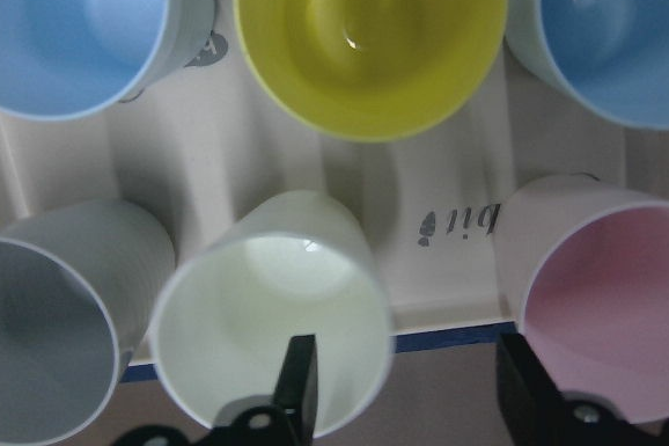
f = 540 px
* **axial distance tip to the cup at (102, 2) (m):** 0.076
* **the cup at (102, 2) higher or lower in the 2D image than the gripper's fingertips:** higher
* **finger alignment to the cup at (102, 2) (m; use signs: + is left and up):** (0.122, 0.119)
